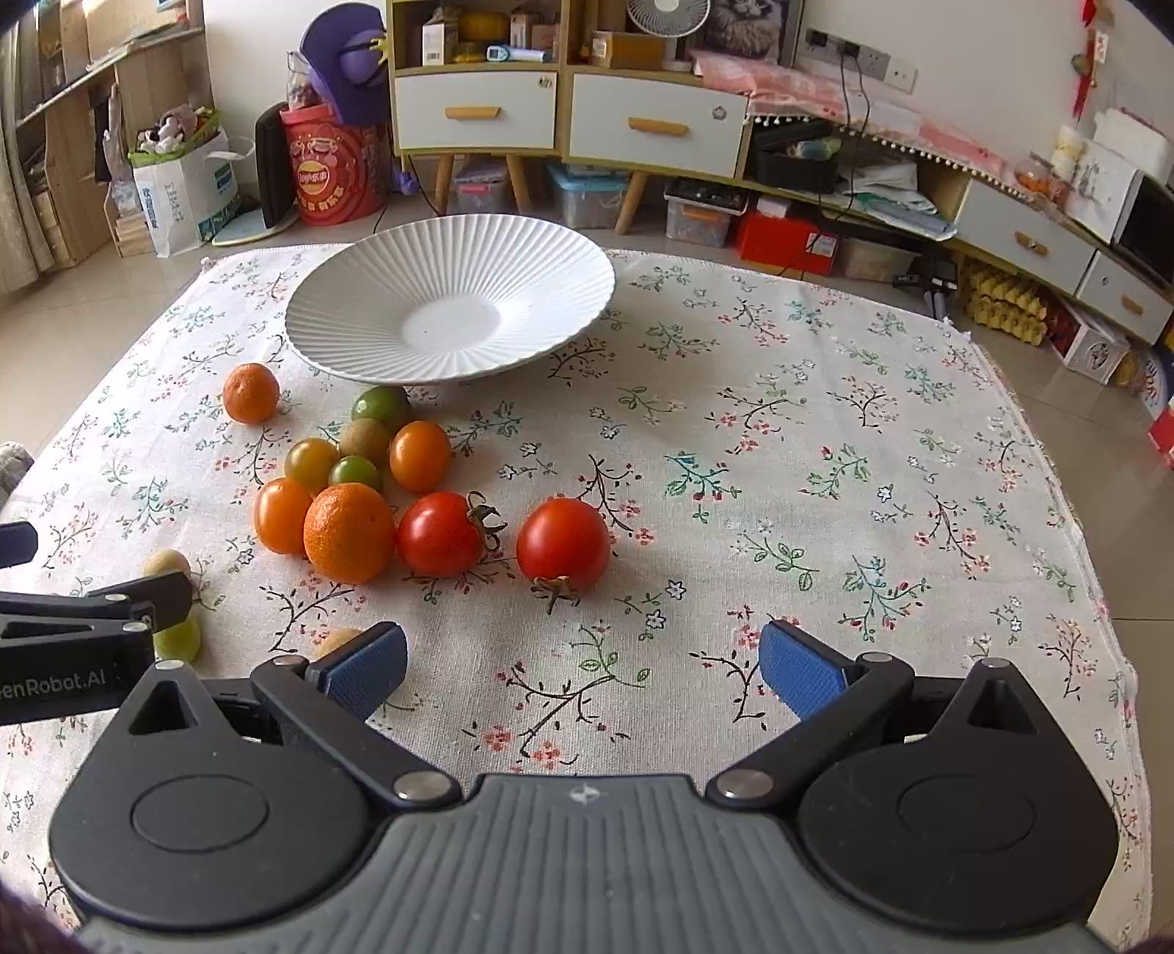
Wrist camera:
<question>If you use the tangerine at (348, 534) as a reference, is the red tomato at (564, 538) on the left or the right in the photo?
[a] right
[b] left</question>
<answer>a</answer>
<question>Is the red tomato at (564, 538) narrow enough for the jaws at an opening of 20 millimetres?
[a] No
[b] Yes</question>
<answer>a</answer>
<question>Would a robot that picked up the red tomato at (564, 538) and carried it to the white ribbed plate at (454, 296) need to move it farther from the camera or closer to the camera?
[a] farther
[b] closer</question>
<answer>a</answer>
